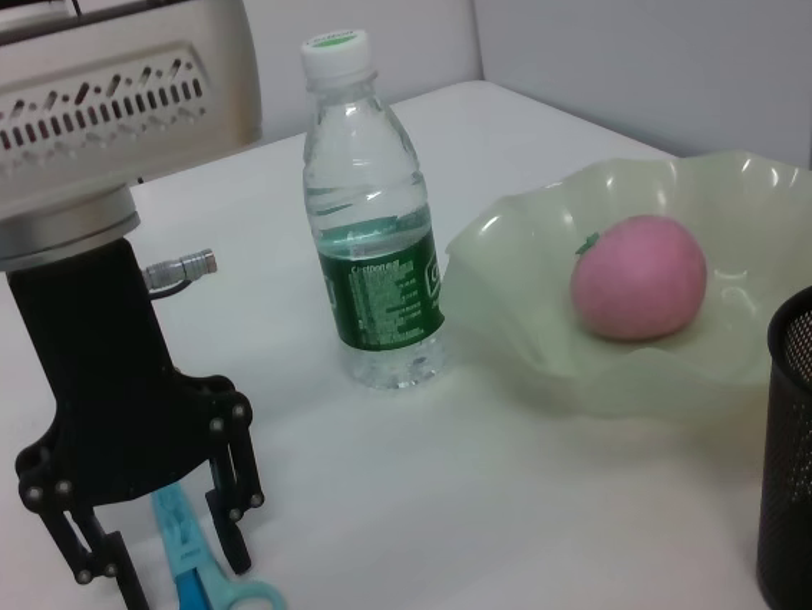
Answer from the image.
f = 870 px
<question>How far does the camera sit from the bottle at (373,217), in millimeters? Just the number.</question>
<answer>406</answer>
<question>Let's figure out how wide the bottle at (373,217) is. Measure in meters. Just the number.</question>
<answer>0.059</answer>
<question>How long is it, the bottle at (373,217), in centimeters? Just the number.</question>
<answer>17.8</answer>
